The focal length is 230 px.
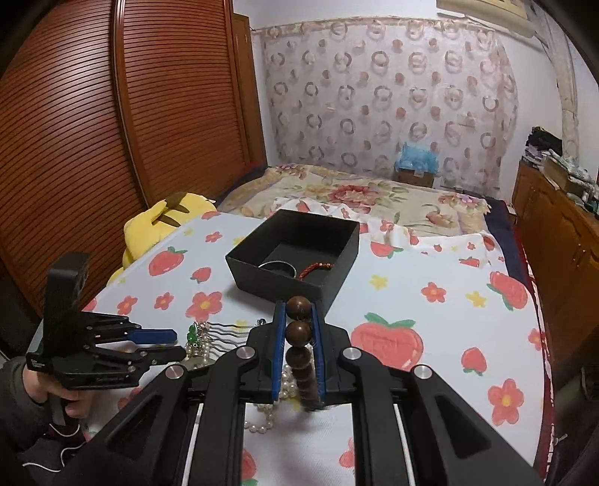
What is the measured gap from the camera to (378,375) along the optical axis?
64mm

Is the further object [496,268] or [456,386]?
[496,268]

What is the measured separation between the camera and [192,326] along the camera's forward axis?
253 mm

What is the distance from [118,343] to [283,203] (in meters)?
0.945

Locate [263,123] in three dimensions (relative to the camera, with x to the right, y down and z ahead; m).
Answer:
(-0.361, -1.325, 2.098)

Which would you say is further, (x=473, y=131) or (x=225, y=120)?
(x=473, y=131)

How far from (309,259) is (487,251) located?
74.5cm

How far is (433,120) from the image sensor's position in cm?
144.4

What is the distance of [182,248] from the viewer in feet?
1.338

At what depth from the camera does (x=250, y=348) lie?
0.079m

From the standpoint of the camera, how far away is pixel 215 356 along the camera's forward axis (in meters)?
0.225

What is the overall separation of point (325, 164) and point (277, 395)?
2.289m

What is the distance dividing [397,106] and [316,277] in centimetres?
192.1

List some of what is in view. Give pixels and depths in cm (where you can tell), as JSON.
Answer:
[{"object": "black box", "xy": [296, 254], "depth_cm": 35.1}, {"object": "yellow plush toy", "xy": [165, 221], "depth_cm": 68.3}, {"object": "brown wooden bead bracelet", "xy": [298, 329]}, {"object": "bed", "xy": [374, 194], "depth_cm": 114.9}]

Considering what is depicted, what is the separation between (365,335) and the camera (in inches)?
9.04

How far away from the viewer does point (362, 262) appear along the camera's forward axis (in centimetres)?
32.3

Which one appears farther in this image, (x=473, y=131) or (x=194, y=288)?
(x=473, y=131)

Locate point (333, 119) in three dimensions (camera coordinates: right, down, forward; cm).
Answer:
(31.8, -121.4, 183.3)
